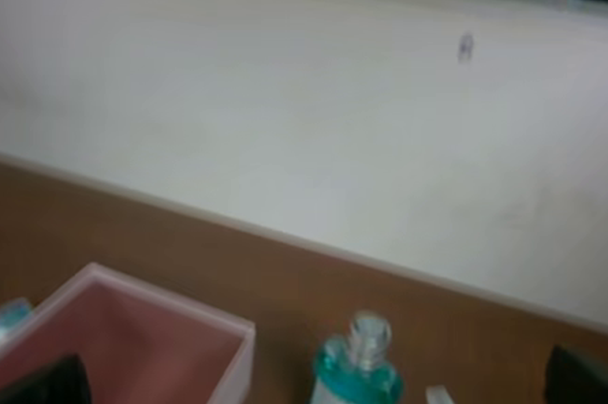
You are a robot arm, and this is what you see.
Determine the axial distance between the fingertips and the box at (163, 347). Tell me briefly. Around 31.7 centimetres forward.
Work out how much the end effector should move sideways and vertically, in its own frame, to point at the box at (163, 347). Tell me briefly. Shift 15.7 centimetres left and 27.1 centimetres down.
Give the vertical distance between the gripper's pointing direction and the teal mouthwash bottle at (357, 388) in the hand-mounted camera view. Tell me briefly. Jog 19.9 centimetres down.
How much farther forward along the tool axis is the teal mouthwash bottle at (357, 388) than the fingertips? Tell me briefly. 19.0 centimetres ahead.
